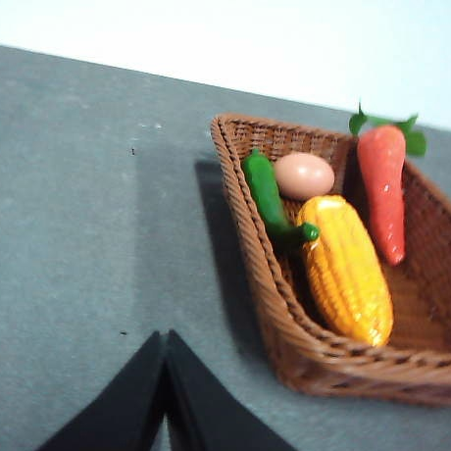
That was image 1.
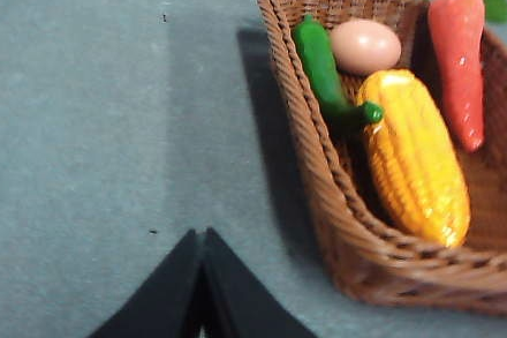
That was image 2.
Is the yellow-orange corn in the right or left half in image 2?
Right
